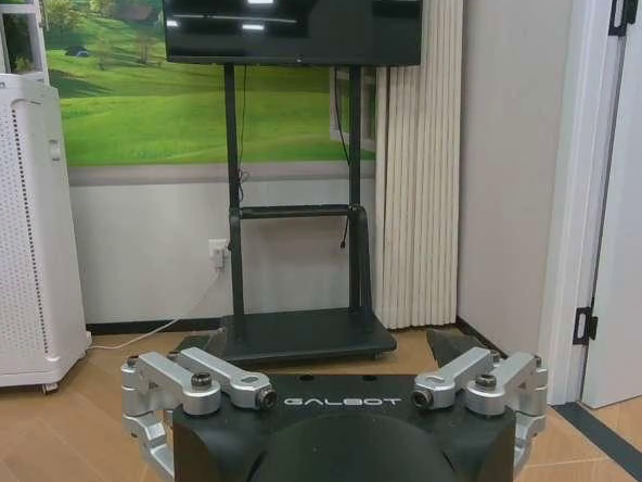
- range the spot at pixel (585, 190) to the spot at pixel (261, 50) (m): 1.18
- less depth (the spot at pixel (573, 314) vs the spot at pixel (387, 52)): spot at pixel (573, 314)
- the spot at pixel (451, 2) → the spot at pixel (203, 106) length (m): 1.11
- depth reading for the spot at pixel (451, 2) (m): 1.74
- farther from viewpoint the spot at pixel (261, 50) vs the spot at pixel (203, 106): spot at pixel (203, 106)
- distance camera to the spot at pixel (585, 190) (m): 1.29
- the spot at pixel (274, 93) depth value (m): 1.83
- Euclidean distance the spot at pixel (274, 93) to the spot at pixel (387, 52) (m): 0.50
